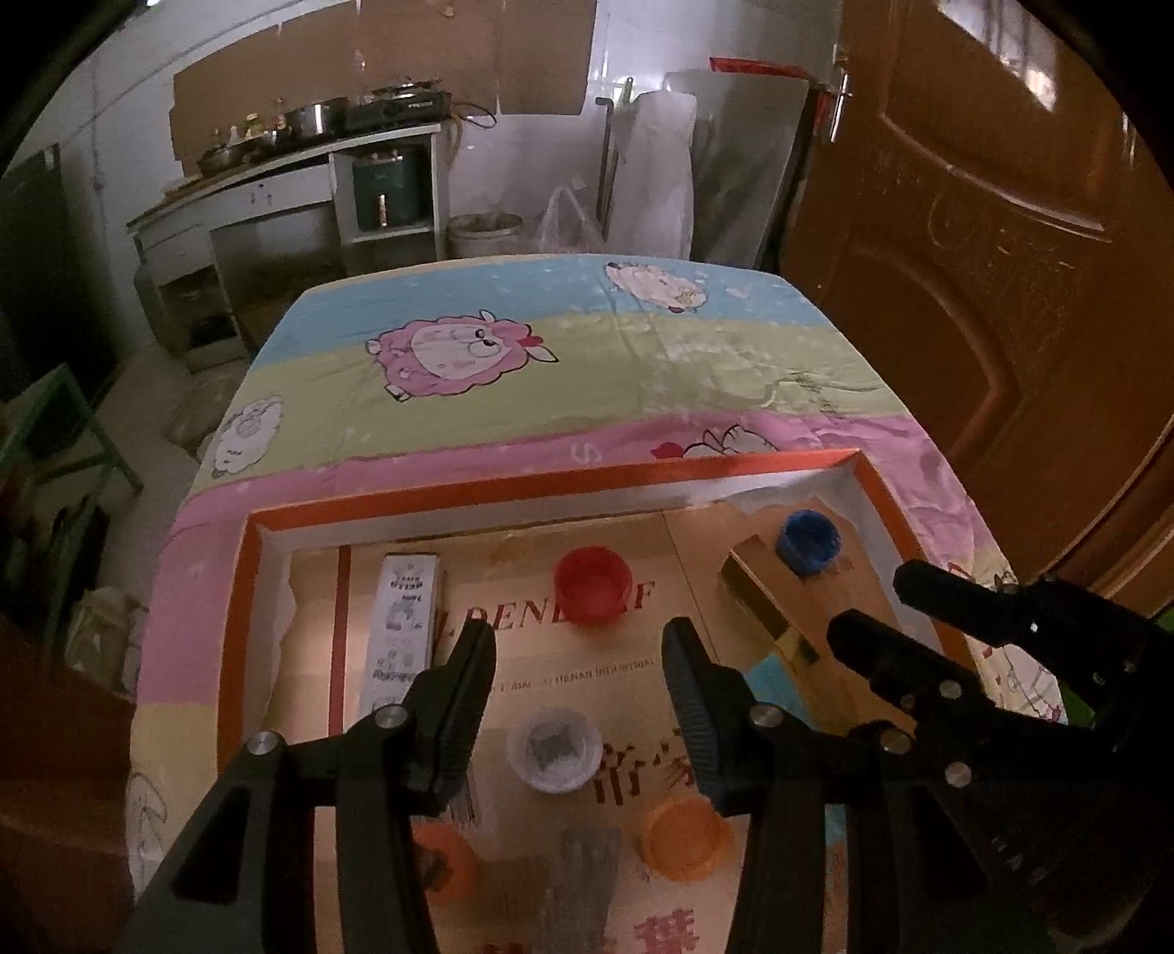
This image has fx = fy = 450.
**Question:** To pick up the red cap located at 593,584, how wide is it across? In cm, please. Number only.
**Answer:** 3.1

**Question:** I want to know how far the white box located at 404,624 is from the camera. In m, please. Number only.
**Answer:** 0.154

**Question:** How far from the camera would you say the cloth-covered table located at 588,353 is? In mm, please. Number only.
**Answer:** 292

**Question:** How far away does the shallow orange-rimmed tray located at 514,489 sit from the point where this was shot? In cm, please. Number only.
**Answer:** 18.1

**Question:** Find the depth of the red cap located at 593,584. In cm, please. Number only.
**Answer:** 17.6

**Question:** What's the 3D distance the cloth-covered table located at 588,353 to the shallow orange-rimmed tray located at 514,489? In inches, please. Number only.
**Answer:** 6.0

